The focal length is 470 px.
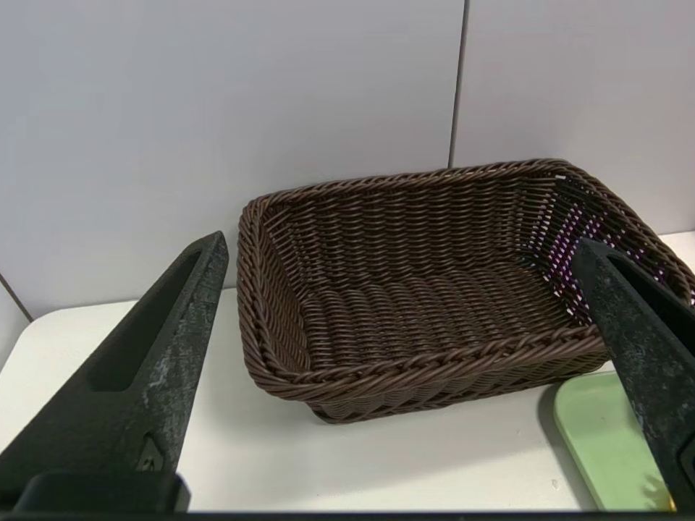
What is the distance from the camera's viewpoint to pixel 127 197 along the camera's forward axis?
387 mm

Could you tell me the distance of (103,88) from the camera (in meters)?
0.330

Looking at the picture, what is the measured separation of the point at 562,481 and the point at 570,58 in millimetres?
311

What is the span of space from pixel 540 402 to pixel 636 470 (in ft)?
0.236

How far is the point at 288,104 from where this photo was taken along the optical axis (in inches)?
13.92

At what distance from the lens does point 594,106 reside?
38.7 centimetres

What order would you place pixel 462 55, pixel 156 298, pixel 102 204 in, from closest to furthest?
pixel 156 298
pixel 462 55
pixel 102 204

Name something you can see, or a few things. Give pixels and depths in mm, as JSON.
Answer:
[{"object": "dark brown wicker basket", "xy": [451, 290], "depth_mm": 428}]

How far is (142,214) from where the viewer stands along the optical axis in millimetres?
399

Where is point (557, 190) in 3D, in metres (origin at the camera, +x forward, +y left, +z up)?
(0.409, -0.187, 0.062)

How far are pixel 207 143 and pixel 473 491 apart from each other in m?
0.315

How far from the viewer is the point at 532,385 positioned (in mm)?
352

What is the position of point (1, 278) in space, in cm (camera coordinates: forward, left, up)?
(42.7, 31.3, -1.7)

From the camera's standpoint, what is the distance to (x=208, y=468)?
1.067ft

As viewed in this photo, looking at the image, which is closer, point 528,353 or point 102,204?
point 528,353

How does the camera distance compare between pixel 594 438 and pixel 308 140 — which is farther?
pixel 308 140

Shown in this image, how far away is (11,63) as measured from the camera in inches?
12.34

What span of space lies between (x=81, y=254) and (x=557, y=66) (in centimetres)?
43.1
